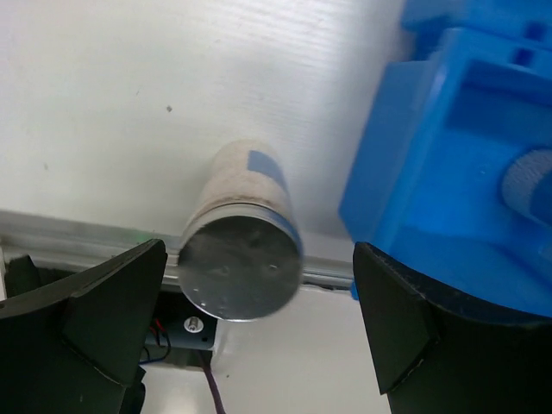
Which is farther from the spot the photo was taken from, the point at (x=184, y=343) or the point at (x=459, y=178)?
point at (x=184, y=343)
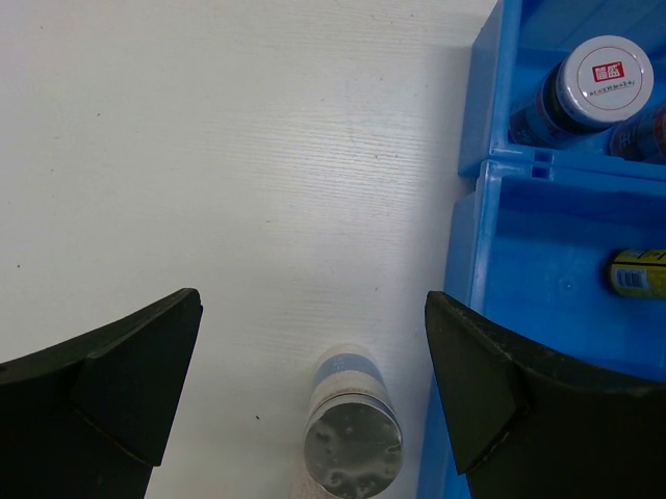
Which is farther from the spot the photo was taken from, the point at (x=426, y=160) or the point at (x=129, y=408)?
point at (x=426, y=160)
